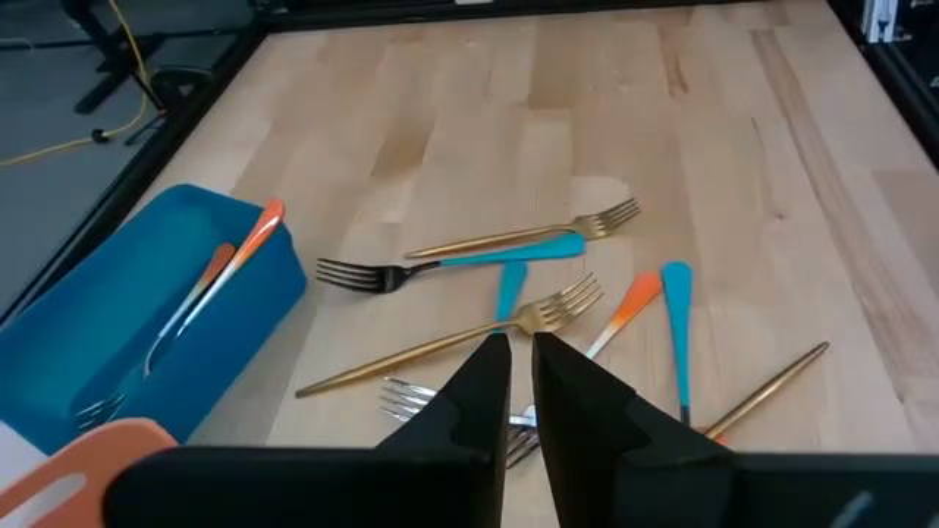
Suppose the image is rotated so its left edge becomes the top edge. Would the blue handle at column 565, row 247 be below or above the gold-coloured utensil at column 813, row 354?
Above.
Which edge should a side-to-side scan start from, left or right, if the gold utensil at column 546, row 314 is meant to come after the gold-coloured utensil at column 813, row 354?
Right.
